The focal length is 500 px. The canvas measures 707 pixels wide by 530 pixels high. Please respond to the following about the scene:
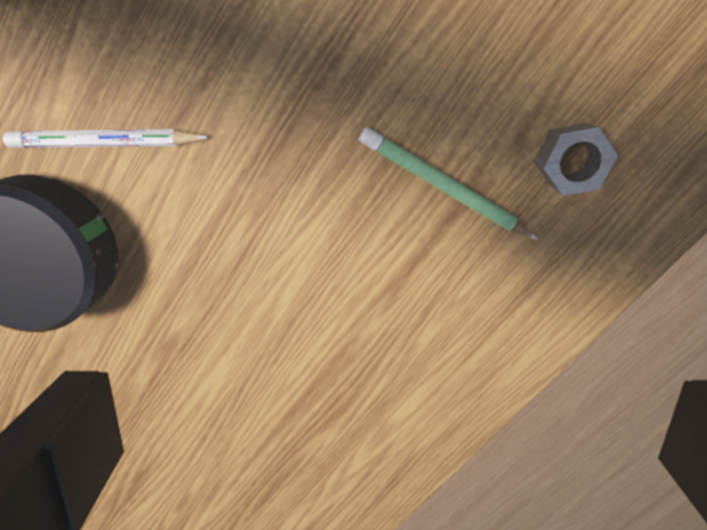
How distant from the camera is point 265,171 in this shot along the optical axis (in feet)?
0.91

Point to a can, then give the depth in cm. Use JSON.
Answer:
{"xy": [46, 254], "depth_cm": 26.2}

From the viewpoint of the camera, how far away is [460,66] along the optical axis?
255 mm

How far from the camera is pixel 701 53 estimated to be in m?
0.25

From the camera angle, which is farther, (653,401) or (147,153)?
(653,401)

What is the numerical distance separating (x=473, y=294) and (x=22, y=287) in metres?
0.25

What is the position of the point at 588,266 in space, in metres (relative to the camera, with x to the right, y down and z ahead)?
(0.139, 0.001, 0.295)

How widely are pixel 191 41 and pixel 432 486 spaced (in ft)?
1.07

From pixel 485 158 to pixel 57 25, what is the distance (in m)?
0.23

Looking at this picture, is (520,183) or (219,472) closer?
(520,183)

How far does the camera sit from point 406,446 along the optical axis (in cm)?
34.9

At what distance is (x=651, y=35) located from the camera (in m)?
0.25

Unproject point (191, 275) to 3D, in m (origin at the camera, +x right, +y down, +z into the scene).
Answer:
(-0.098, 0.006, 0.303)

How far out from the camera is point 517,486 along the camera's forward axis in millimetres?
1574

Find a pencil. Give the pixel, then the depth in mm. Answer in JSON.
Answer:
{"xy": [97, 138], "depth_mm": 265}

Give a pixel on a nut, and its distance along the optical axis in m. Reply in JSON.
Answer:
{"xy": [592, 166], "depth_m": 0.264}

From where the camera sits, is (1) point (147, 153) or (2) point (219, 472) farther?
(2) point (219, 472)

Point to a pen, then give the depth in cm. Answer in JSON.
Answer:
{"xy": [442, 182], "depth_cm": 26.9}

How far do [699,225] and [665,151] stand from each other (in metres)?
0.05

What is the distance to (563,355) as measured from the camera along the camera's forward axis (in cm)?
31.8

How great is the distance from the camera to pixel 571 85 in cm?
25.7
